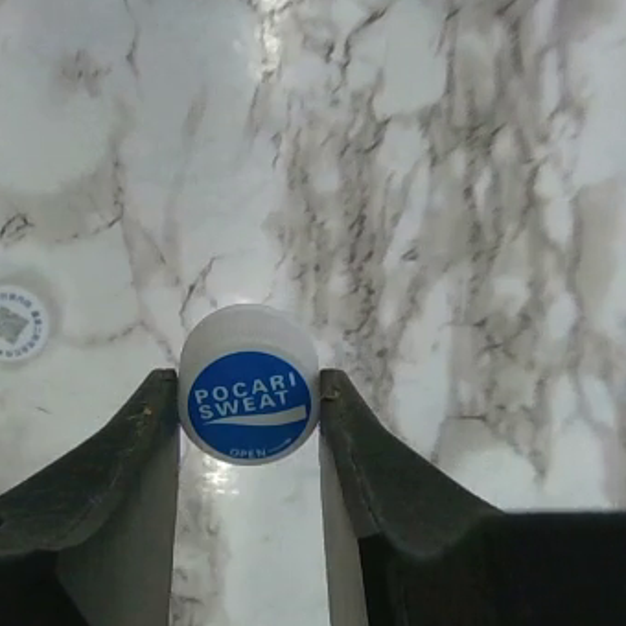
On the image's horizontal axis, does the small whitish round cap at pixel [249, 400] fall left or right of the marble?
1: left
2: right

1

Is a finger opening of 6cm too small for the small whitish round cap at pixel [249, 400]?
1: Yes
2: No

2

The small whitish round cap at pixel [249, 400] is fixed. To meet it, should the marble go farther from the camera or closer to the camera? Choose one of those two.
1: farther
2: closer

2

In the image, to move the small whitish round cap at pixel [249, 400] to the marble, is the direction down or up?
1: down
2: up

2

